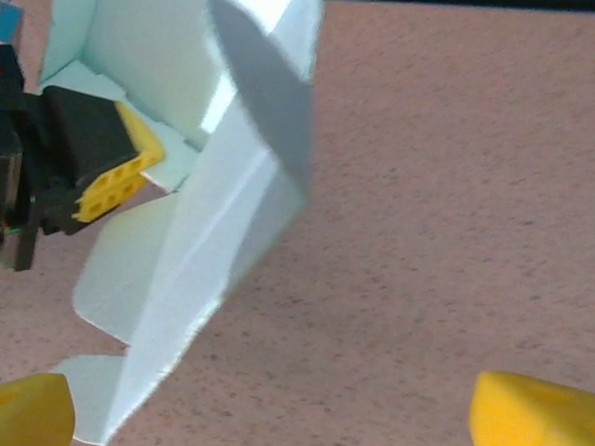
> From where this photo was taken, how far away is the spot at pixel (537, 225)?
approximately 36.6 cm
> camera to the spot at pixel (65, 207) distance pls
approximately 22.9 cm
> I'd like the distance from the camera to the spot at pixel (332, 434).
approximately 29.1 cm
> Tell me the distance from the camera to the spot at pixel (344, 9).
approximately 56.8 cm
